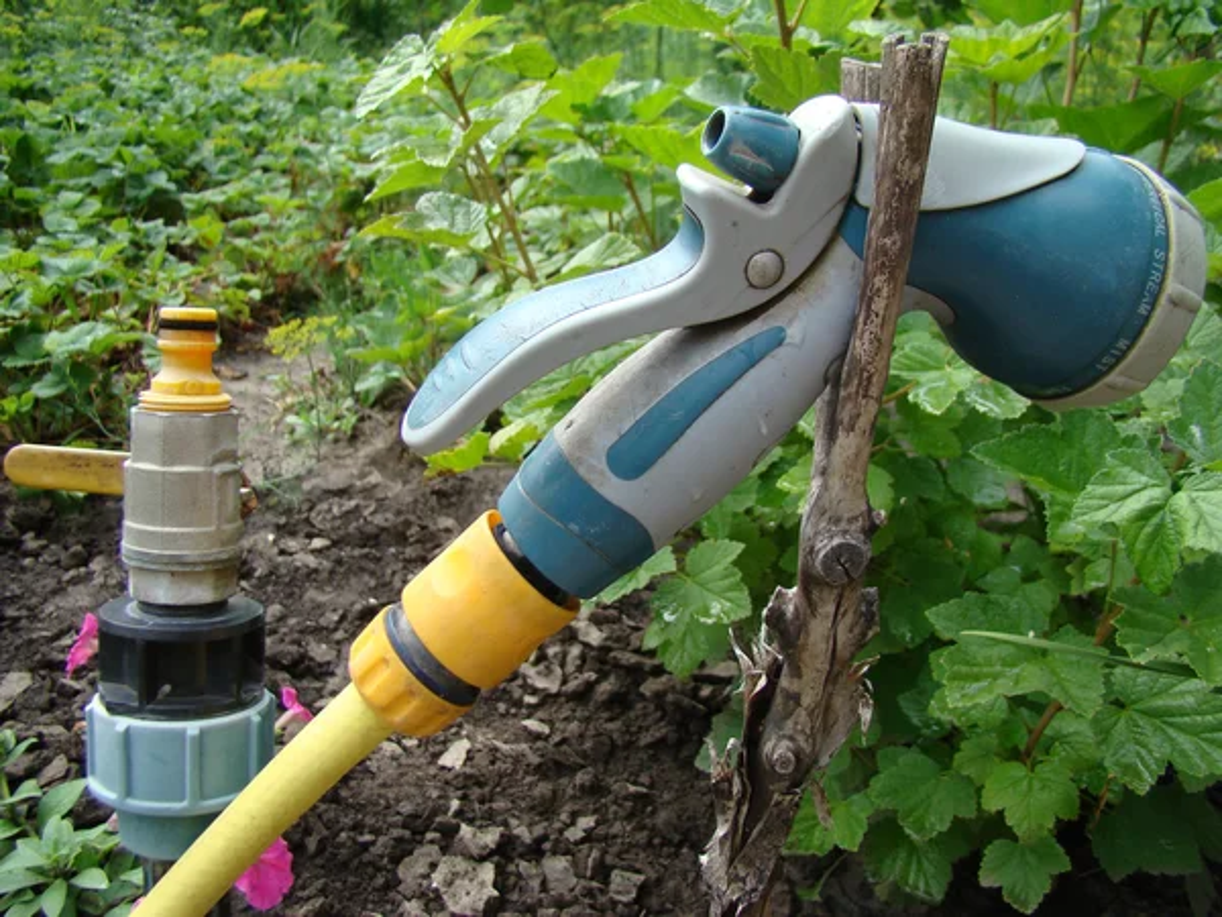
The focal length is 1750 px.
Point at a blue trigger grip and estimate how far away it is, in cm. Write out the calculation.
Location: (538, 341)
Edge pixels: (402, 428), (703, 233)
Size in the image = √((703 - 402)² + (428 - 233)²) = 359 px
True size ≈ 8.5 cm
Distance from the camera = focal length × true size / size in the image = 1750 × 8.5 / 359 = 41.4 cm
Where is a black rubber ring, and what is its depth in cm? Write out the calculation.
Location: (426, 663)
Edge pixels: (387, 612), (467, 706)
Size in the image = √((467 - 387)² + (706 - 612)²) = 123 px
True size ≈ 3.2 cm
Distance from the camera = focal length × true size / size in the image = 1750 × 3.2 / 123 = 45.5 cm
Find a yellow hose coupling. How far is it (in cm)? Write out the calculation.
Location: (453, 634)
Edge pixels: (373, 708), (518, 571)
Size in the image = √((518 - 373)² + (708 - 571)²) = 199 px
True size ≈ 5.1 cm
Distance from the camera = focal length × true size / size in the image = 1750 × 5.1 / 199 = 44.8 cm
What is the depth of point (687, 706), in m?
0.639
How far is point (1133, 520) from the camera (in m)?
0.454
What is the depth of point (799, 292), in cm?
41.9
